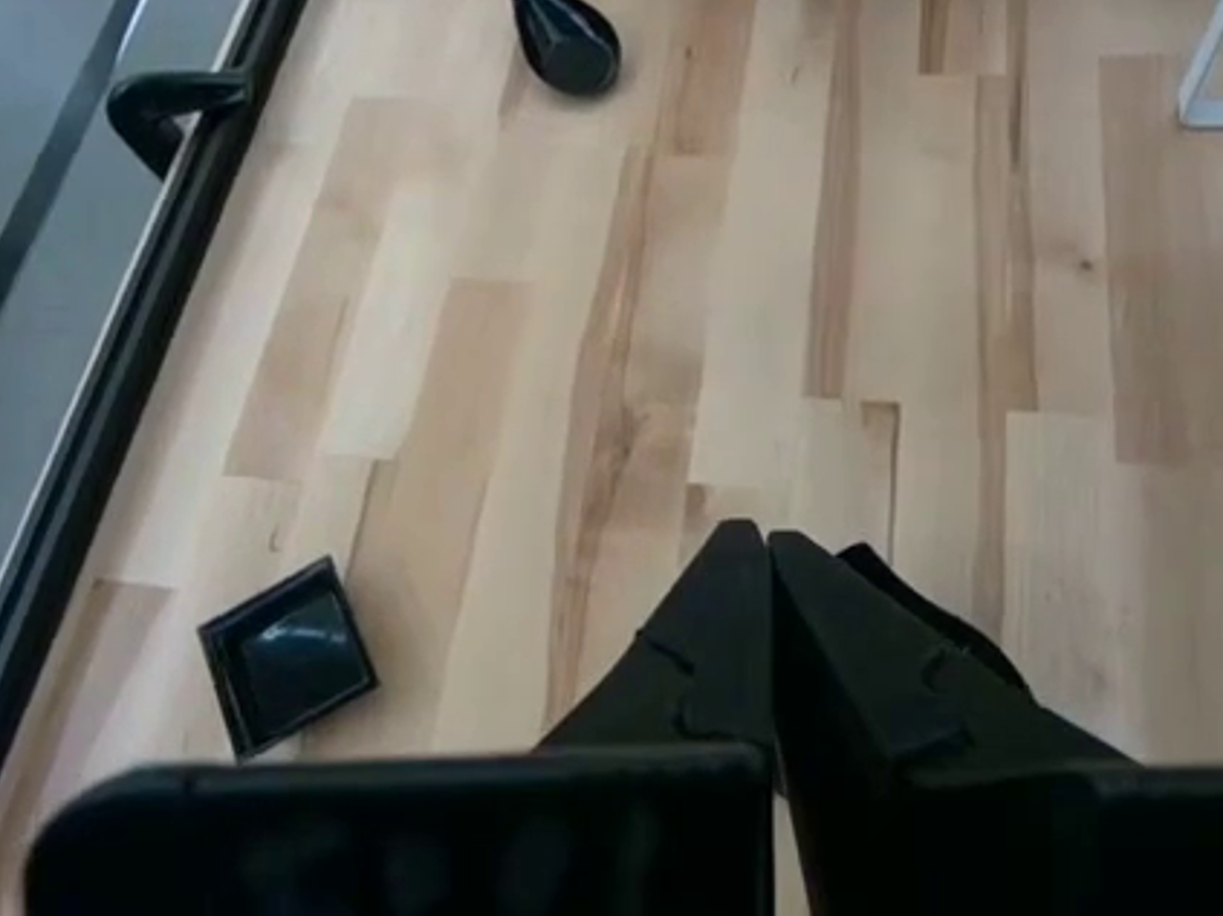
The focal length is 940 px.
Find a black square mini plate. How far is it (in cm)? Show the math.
Location: (287, 654)
Edge pixels: (217, 696), (351, 622)
Apparent size = √((351 - 217)² + (696 - 622)²) = 153 px
True size ≈ 5.9 cm
Depth = focal length · true size / apparent size = 940 · 5.9 / 153 = 36.2 cm
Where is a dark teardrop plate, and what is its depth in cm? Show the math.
Location: (562, 30)
Edge pixels: (514, 8), (617, 77)
Apparent size = √((617 - 514)² + (77 - 8)²) = 124 px
True size ≈ 6.9 cm
Depth = focal length · true size / apparent size = 940 · 6.9 / 124 = 52.3 cm
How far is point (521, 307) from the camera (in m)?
0.449
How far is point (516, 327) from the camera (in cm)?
44.4
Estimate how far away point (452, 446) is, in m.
0.424
